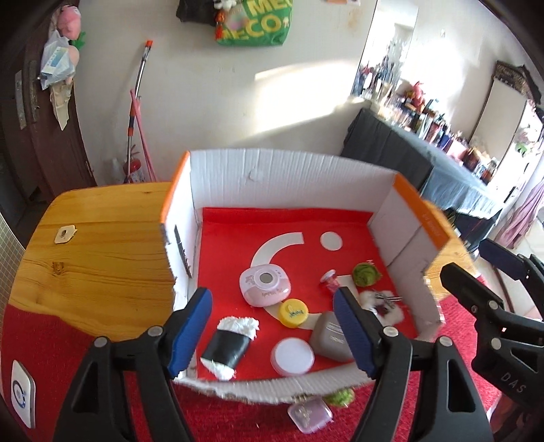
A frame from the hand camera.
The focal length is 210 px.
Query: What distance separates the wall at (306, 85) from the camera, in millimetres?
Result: About 913 mm from the camera.
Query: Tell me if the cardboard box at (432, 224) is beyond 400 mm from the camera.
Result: no
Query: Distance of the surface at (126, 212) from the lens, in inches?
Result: I'd say 11.5 in.
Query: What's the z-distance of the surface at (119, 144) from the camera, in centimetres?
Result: Maybe 99.1 cm.
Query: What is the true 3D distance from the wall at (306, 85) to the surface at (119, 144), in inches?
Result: Close to 45.9 in.
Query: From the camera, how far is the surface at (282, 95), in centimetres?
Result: I'd estimate 95.3 cm.
